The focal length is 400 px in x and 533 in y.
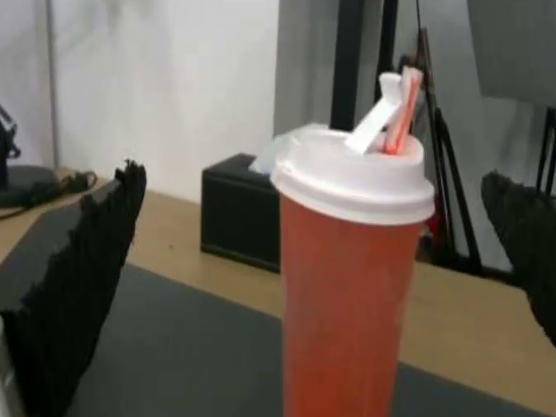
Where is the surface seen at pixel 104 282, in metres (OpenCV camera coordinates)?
(-0.043, 0.014, 0.100)

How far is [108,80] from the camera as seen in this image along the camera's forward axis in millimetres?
814

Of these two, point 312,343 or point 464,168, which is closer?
point 312,343

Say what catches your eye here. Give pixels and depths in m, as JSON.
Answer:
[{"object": "red cup", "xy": [349, 279], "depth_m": 0.197}]

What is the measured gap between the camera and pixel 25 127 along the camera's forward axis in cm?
88.4

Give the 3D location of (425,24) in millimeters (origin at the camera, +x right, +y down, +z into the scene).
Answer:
(898, -840, 2380)

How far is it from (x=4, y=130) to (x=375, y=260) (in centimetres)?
75.5

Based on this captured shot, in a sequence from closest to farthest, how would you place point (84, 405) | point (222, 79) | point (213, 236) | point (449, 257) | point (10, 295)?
point (10, 295) < point (84, 405) < point (213, 236) < point (222, 79) < point (449, 257)

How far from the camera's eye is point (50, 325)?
0.265 ft

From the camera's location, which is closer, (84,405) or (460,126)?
(84,405)

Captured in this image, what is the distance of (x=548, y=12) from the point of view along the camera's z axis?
1225 mm

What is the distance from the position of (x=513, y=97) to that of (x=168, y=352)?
155.8cm

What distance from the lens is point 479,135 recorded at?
7.864 ft

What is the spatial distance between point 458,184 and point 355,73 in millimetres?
1569

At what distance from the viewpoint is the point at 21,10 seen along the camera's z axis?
32.63 inches

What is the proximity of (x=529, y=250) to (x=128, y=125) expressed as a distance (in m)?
0.81

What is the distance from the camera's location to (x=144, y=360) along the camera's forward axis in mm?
397

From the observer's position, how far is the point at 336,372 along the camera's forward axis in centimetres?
21.2
